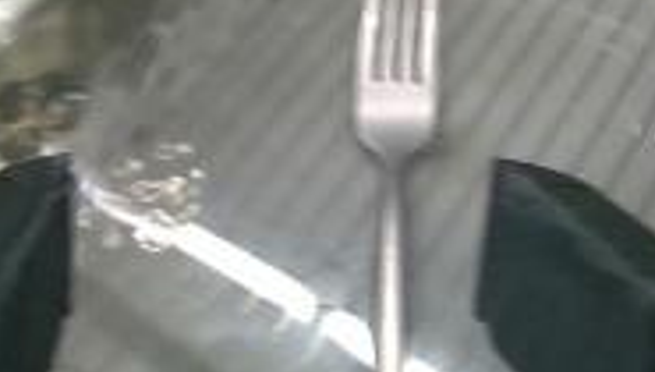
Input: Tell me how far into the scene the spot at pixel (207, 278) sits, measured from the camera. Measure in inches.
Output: 8.4 in
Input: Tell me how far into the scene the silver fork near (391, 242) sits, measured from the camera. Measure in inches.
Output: 8.6 in
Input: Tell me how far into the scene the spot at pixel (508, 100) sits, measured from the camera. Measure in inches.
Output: 9.6 in
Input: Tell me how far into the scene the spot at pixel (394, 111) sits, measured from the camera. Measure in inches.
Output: 9.3 in
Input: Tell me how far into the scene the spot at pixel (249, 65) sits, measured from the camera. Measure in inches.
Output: 9.8 in
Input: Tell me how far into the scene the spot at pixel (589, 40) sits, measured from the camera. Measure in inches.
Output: 10.1 in
